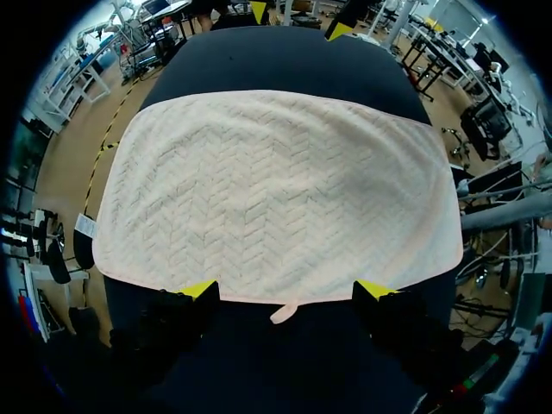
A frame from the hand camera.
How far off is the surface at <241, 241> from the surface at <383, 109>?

35.3 cm

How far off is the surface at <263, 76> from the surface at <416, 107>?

36.1 cm

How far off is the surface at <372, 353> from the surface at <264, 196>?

28.7 cm

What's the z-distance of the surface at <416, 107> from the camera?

29.8 cm

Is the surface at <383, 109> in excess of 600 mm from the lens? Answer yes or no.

no

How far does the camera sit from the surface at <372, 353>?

19.3 cm

